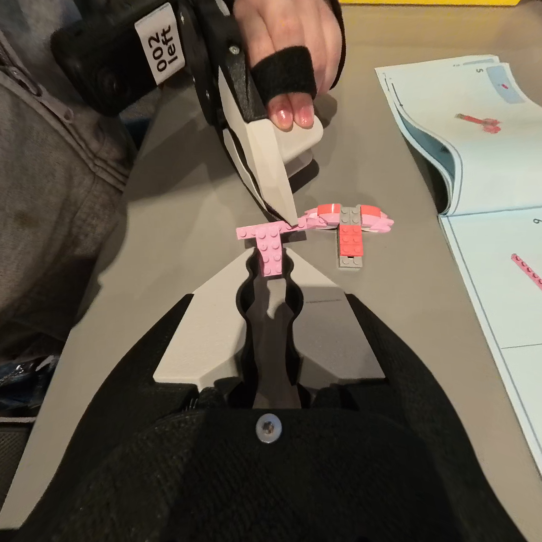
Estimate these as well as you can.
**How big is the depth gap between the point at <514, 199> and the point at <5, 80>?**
5.0 cm.

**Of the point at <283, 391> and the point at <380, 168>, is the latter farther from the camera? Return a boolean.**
True

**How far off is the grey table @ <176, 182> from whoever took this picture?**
20.1 cm.

